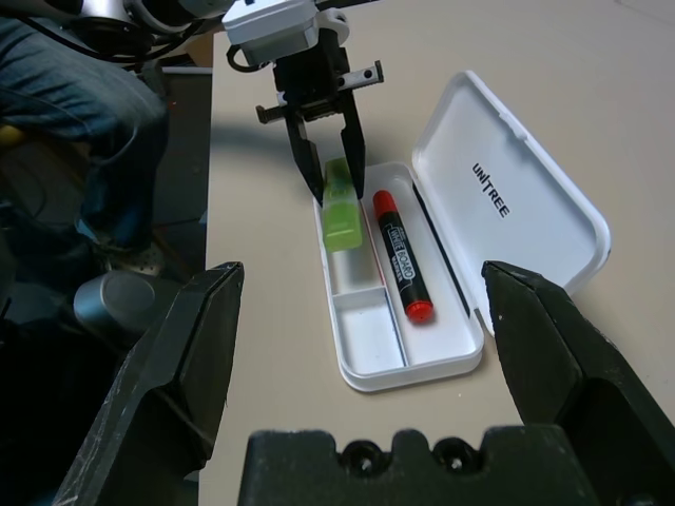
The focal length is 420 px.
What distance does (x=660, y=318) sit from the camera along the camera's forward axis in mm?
242

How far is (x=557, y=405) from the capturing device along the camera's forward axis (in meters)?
0.083

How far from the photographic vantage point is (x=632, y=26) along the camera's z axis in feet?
1.711

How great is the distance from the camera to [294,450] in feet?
0.202

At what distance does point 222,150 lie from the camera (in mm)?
436

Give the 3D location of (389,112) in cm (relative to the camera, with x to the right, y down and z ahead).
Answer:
(6.3, -15.3, 45.2)

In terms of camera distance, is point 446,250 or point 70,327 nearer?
point 446,250

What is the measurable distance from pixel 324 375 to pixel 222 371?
0.514 feet

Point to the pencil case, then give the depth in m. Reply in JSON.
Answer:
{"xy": [412, 372], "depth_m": 0.234}

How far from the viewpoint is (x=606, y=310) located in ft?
0.821

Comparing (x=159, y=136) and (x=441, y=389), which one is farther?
(x=159, y=136)

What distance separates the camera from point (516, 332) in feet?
0.334

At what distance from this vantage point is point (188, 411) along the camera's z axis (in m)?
0.079

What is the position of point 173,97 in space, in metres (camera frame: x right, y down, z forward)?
(-0.958, -0.938, 2.496)

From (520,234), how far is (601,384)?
0.569 feet

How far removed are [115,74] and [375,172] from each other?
0.604 metres

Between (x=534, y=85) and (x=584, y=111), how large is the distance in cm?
7.0
